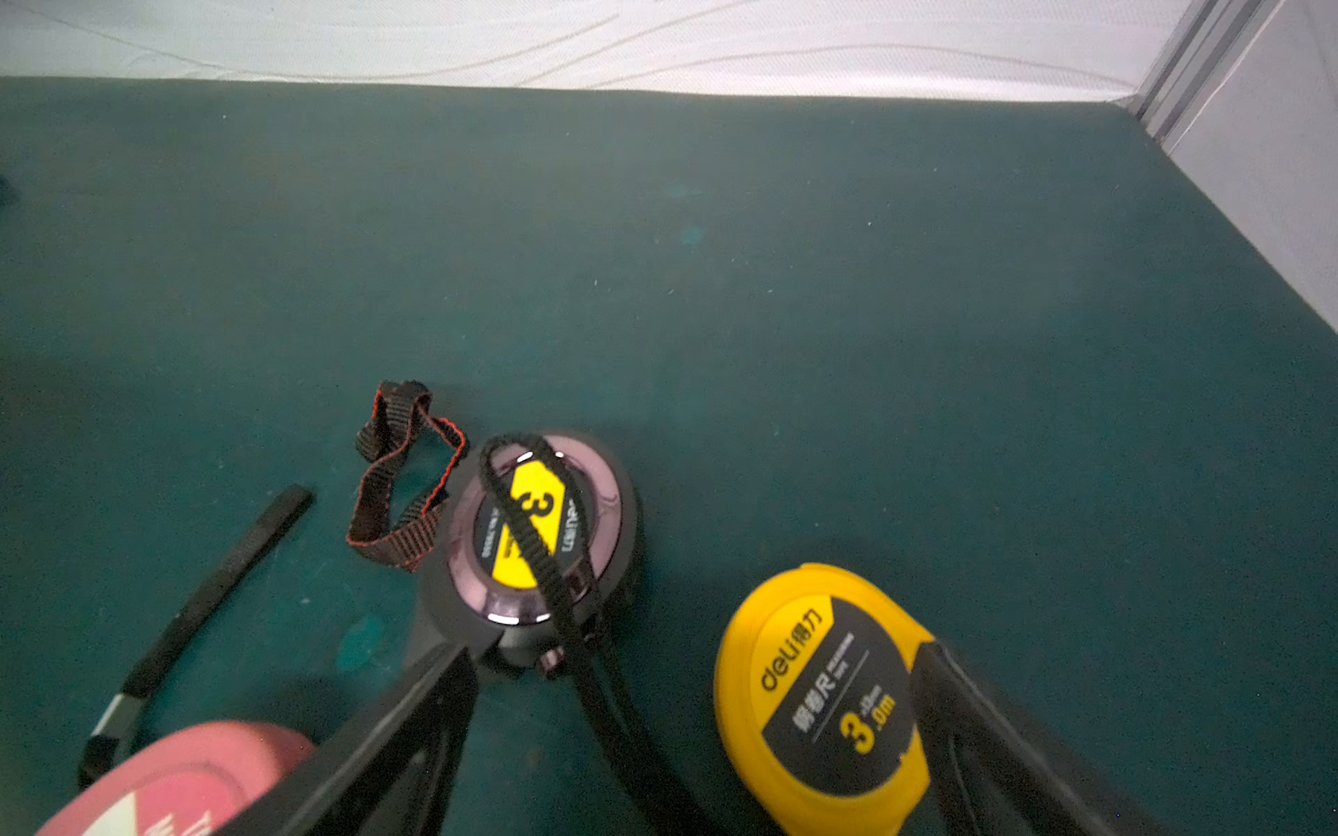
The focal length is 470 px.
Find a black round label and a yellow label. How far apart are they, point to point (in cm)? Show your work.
Black round label: at (838, 729), depth ≈ 10.7 cm
Yellow label: at (791, 634), depth ≈ 11.8 cm
Offset in the image plane ≈ 1.7 cm
Depth offset = 11.8 − 10.7 = 1.1 cm
Distance = √(offset in the image plane² + depth offset²) = √(1.7² + 1.1²) = 2.0 cm
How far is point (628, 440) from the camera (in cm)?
19.0
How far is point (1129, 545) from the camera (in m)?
0.16
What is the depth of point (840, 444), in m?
0.19
